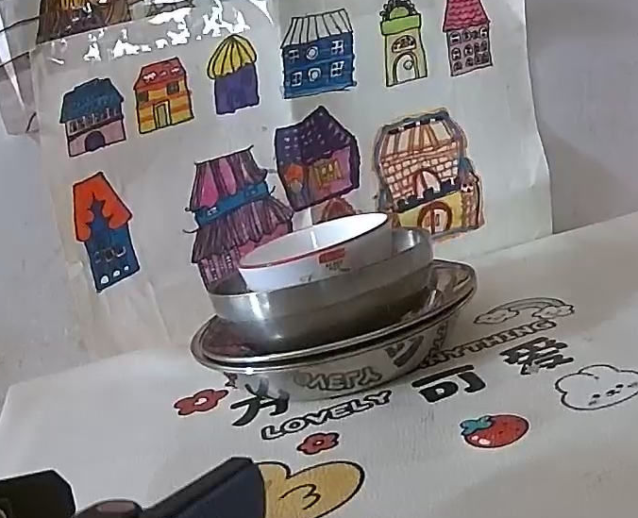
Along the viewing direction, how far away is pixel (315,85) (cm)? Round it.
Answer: 50cm.
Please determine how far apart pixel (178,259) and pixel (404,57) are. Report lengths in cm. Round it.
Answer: 22cm.
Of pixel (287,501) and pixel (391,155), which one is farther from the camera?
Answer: Pixel (391,155).
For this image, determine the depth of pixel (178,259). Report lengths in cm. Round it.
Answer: 51cm.
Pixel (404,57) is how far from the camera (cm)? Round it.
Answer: 51cm.
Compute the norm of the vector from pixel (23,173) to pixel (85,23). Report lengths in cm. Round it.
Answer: 11cm.
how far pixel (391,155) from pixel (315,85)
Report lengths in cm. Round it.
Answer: 8cm.
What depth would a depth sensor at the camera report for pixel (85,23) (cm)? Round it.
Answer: 47cm.
